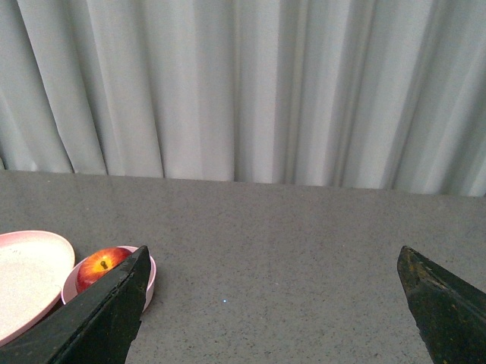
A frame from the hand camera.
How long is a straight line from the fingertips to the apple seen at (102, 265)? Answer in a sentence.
The distance separating the apple seen at (102, 265) from the fingertips is 0.36 m.

